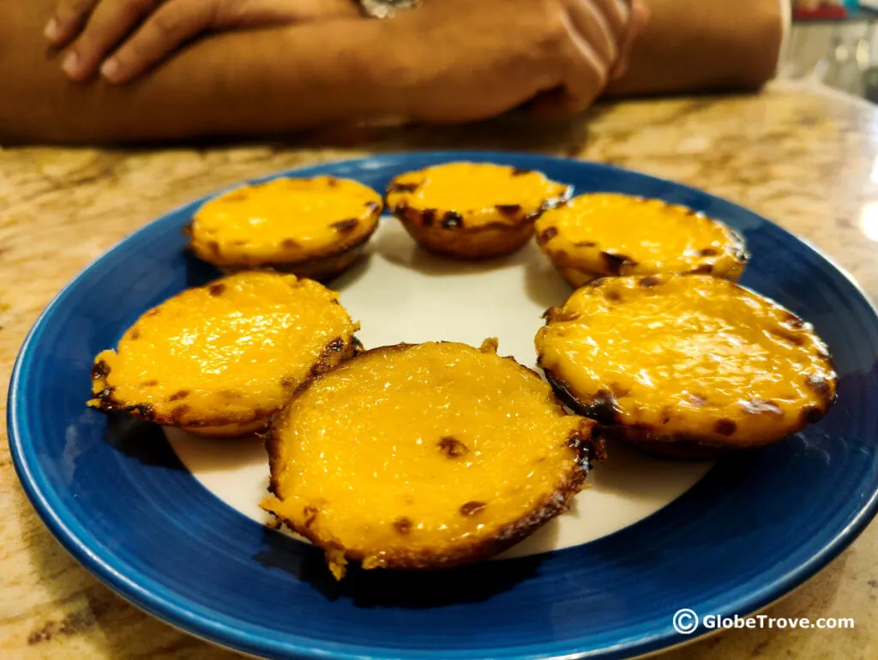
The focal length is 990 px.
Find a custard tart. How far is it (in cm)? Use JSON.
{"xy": [425, 456], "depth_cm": 22.5}
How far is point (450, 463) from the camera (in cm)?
22.4
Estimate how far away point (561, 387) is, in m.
0.242
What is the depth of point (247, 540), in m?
0.226
